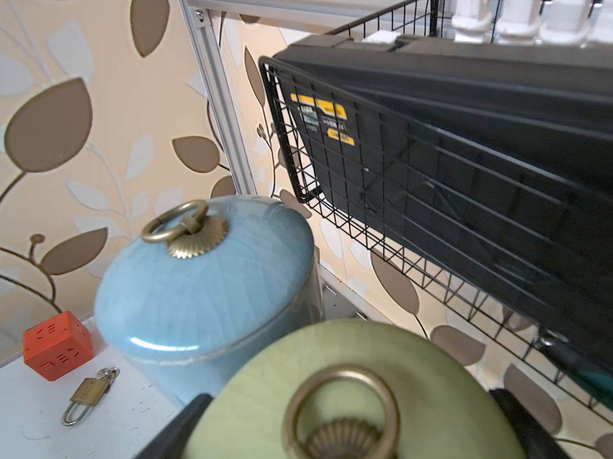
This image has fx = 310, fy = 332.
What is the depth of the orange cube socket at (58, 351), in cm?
45.7
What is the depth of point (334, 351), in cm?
7.8
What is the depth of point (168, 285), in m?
0.10
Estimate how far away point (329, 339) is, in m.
0.08
